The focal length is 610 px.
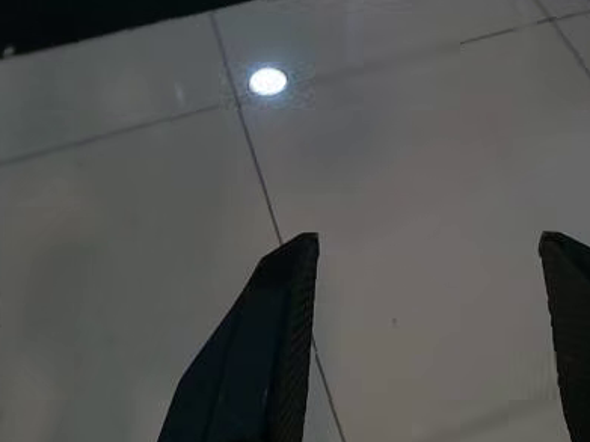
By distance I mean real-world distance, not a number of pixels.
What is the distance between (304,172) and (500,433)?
44.0 centimetres

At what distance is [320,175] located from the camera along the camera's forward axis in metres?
0.894

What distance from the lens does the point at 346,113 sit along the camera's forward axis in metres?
0.953

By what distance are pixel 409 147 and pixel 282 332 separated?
841mm

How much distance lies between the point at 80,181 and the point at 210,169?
0.621ft

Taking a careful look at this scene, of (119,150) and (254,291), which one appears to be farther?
(119,150)

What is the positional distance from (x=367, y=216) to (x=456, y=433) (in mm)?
301

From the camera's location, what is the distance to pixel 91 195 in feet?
3.030

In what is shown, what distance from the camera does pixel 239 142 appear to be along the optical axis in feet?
3.101

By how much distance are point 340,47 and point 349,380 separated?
0.559 m

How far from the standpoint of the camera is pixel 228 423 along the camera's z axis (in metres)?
0.071

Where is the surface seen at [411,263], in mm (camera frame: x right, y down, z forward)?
(154, 56, 804)

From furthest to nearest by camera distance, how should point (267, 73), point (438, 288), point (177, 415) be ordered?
point (267, 73)
point (438, 288)
point (177, 415)

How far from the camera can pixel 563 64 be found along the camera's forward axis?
3.109 ft

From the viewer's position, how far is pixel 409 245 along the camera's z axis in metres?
0.816

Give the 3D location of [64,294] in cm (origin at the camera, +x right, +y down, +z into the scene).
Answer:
(-29.6, 9.4, 84.0)

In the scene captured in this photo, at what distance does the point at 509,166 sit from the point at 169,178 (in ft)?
1.633

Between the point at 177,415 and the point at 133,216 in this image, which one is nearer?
the point at 177,415

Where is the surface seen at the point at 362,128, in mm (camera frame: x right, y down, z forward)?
(105, -141, 929)

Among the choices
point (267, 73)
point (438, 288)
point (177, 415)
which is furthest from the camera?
point (267, 73)

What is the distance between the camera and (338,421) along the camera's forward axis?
714 mm

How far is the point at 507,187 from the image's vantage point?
0.840 meters
